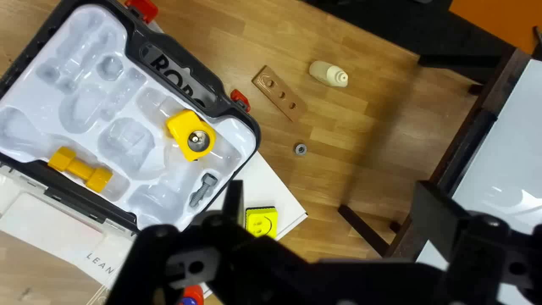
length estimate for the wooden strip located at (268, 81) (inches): 5
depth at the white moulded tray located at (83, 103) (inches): 15
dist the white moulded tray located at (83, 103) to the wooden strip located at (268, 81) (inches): 12
